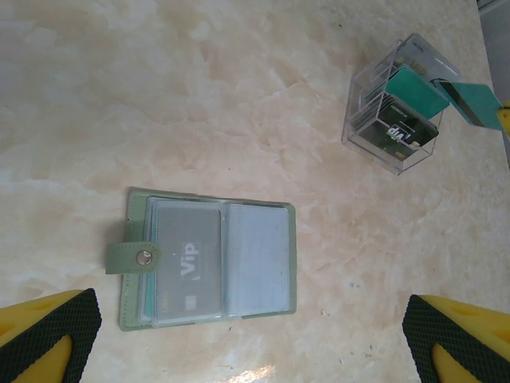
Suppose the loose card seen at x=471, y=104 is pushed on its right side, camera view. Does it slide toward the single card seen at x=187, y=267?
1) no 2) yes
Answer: 2
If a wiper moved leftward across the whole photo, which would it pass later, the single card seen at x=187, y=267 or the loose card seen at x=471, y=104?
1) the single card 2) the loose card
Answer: 1
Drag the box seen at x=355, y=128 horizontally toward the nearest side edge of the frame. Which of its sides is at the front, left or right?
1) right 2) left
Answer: 1
